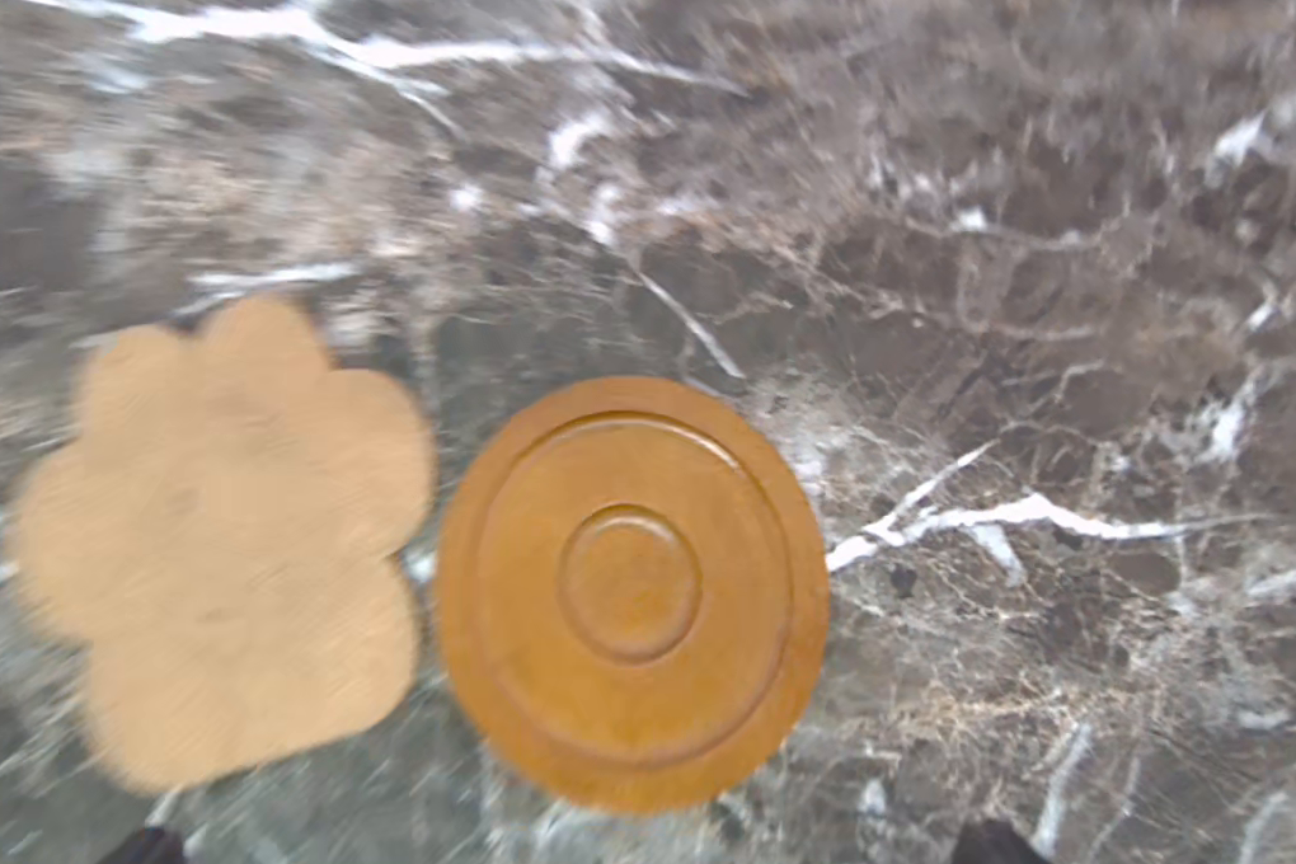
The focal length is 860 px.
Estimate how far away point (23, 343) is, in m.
0.255
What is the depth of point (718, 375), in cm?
26.0
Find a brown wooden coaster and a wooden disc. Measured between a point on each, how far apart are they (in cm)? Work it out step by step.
Brown wooden coaster: pixel (220, 519), depth ≈ 24.0 cm
Wooden disc: pixel (634, 550), depth ≈ 23.9 cm
Difference across the image ≈ 11.6 cm
Depth difference = 24.0 − 23.9 = 0.1 cm
Total distance = √(difference across the image² + depth difference²) = √(11.6² + 0.1²) = 11.6 cm
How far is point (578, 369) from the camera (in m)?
0.259
